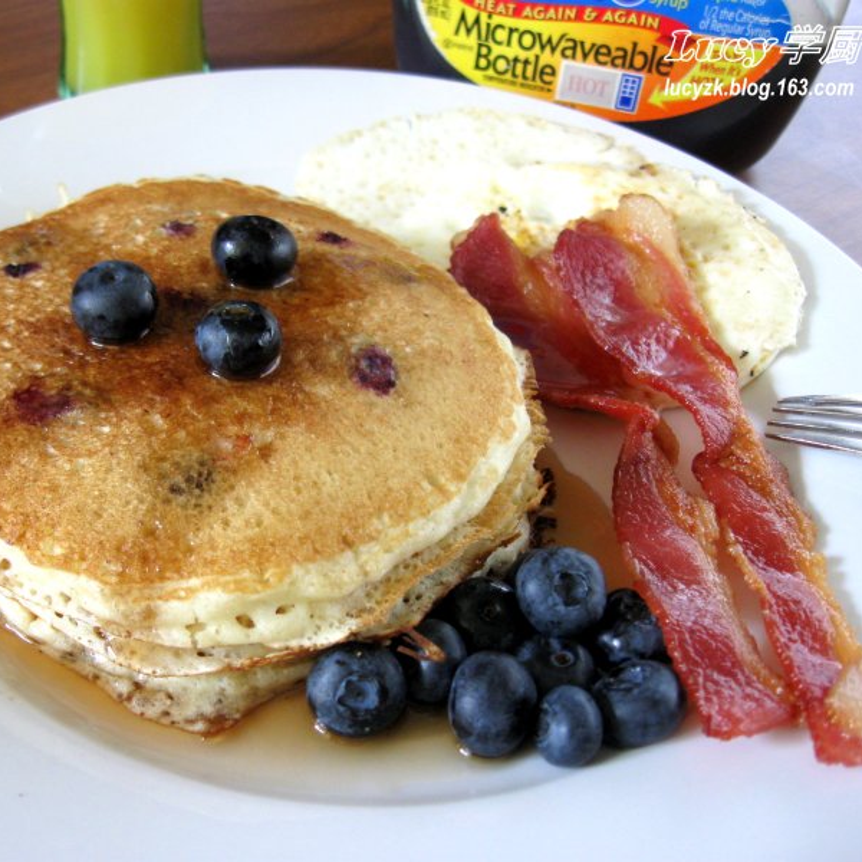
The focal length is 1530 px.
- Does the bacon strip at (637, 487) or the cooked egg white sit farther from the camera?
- the cooked egg white
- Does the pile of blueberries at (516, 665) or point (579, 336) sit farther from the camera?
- point (579, 336)
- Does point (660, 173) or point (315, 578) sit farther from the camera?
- point (660, 173)
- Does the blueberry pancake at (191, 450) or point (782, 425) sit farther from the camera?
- point (782, 425)
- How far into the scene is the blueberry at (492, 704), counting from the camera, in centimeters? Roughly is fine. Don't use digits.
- twenty-five centimetres
